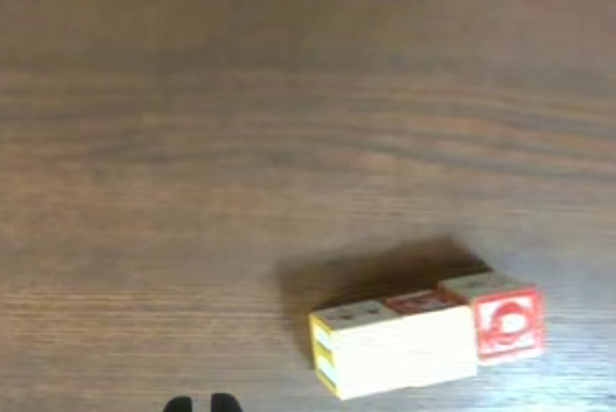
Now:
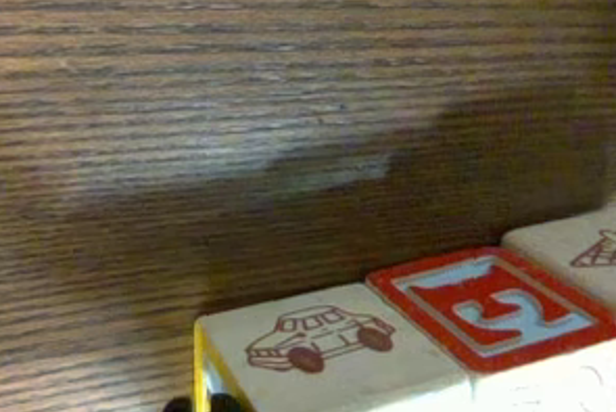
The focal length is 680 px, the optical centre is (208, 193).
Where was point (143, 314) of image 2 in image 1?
[292, 303]
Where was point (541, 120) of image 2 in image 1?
[455, 251]
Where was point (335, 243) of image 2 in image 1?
[366, 289]
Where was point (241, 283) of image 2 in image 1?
[329, 298]
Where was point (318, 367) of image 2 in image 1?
[351, 318]
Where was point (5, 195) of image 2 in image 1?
[254, 252]
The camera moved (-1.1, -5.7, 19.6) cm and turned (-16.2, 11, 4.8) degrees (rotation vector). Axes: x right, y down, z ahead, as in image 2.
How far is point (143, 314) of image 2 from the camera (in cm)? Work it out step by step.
In image 1: (292, 303)
Lens distortion: small
Without the rotation = (292, 303) rotated by (16.2, -11, -4.8) degrees = (161, 107)
Parallax in y = 107 - 314 = -207 px
Pixels from centre = 107 - 193 = -86 px
Depth = (focal length × move down - pixels from centre × move ahead) / parallax = (680 × (-5.7) - (-86) × 19.6) / (-207) = (-3876 - (-1685.6)) / (-207) = -2190.4 / (-207) = 10.6 cm
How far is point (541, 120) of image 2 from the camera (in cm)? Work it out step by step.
In image 1: (455, 251)
Lens distortion: small
Without the rotation = (455, 251) rotated by (16.2, -11, -4.8) degrees = (314, 43)
Parallax in x = 314 - 541 = -227 px
Pixels from centre = 314 - 208 = 106 px
Depth = (focal length × move right - pixels from centre × move ahead) / parallax = (680 × (-1.1) - 106 × 19.6) / (-227) = (-748 - 2077.6) / (-227) = -2825.6 / (-227) = 12.4 cm
